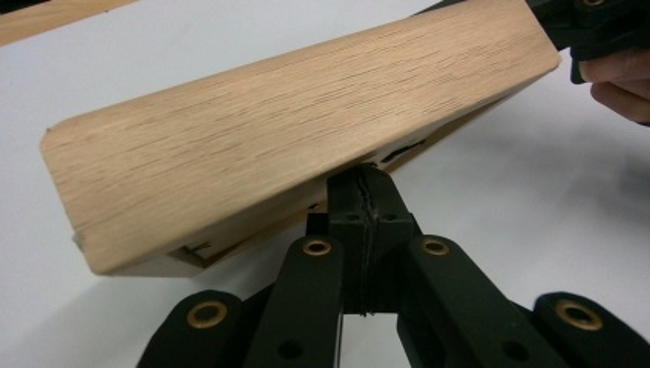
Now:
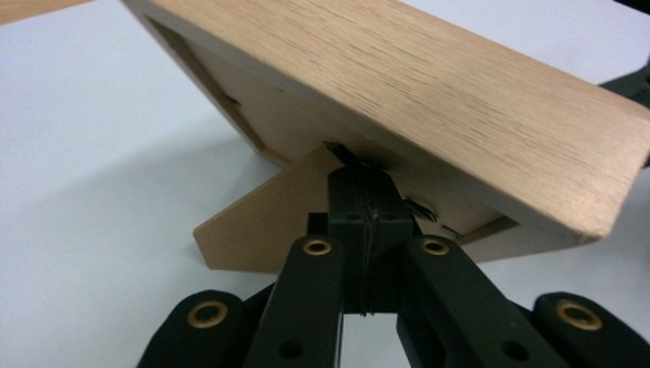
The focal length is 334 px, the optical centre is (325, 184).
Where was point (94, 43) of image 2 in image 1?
[69, 64]
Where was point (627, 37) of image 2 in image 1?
hidden
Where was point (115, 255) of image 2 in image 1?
[85, 262]
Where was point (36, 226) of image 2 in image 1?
[11, 239]
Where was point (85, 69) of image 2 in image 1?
[60, 90]
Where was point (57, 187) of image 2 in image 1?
[32, 202]
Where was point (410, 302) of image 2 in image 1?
on the gripper
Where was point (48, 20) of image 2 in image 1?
[26, 45]
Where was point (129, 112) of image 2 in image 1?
hidden
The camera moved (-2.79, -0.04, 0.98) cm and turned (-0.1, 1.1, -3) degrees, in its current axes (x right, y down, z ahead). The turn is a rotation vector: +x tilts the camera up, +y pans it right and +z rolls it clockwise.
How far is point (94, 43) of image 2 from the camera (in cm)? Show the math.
In image 1: (69, 64)
Lens distortion: small
Corrected for the turn = (69, 64) rotated by (0.1, -1.1, 3) degrees = (65, 48)
Parallax in x = 65 − 94 = -29 px
Pixels from centre = 65 − 325 = -260 px
Depth = (focal length × move right − pixels from centre × move ahead) ÷ parallax = (334 × (-2.79) − (-260) × 0.98) ÷ (-29) = (-931.86 − (-254.8)) ÷ (-29) = -677.06 ÷ (-29) = 23.3 cm
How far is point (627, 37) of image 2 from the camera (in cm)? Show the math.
In image 1: hidden, so can't triangulate
Depth ≈ 33.1 cm
